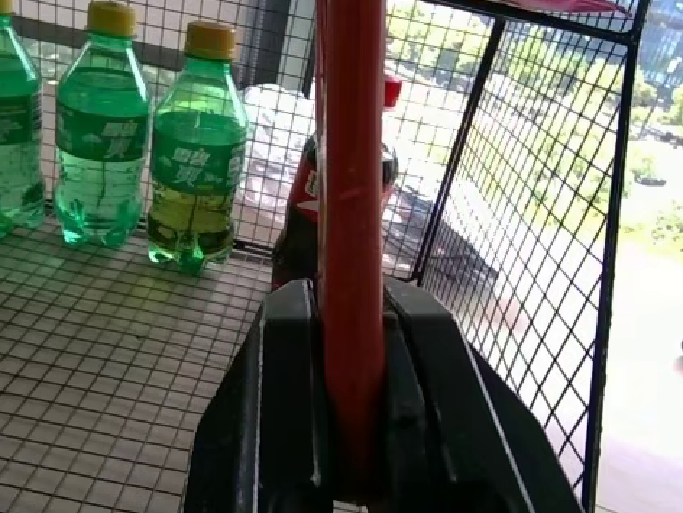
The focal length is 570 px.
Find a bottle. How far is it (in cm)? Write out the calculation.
Location: (102, 135)
Edges: (98, 239), (106, 1)
Span in the image = √((106 - 98)² + (239 - 1)²) = 238 px
Real span ≈ 14.8 cm
Distance from the camera = focal length × real span / span in the image = 570 × 14.8 / 238 = 35.4 cm
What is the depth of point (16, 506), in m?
0.21
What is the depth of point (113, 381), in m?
0.28
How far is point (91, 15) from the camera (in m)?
0.34
